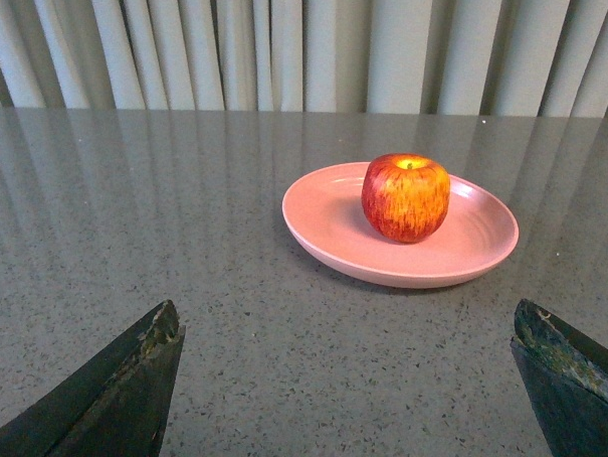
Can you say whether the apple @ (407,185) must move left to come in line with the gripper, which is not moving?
Yes.
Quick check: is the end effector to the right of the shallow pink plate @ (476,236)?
No.
